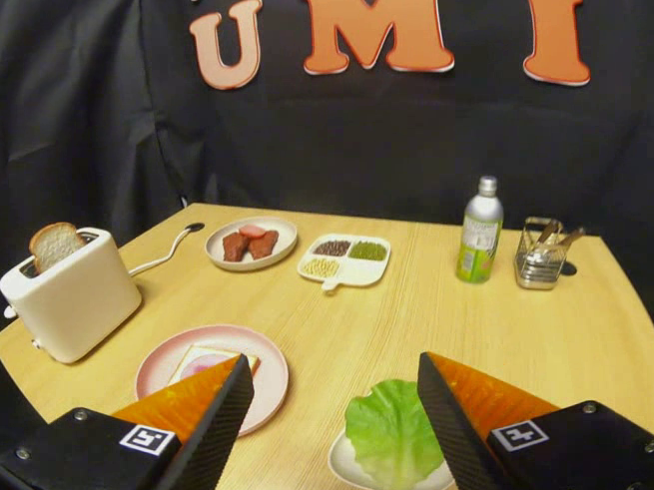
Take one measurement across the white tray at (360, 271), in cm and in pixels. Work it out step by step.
Actual span ≈ 16.1 cm
Edge pixels: (301, 258), (385, 267)
Apparent span = √((385 − 301)² + (267 − 258)²) = 84 px
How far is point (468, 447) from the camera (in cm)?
6.9
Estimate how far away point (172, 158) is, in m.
1.117
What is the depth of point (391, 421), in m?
0.269
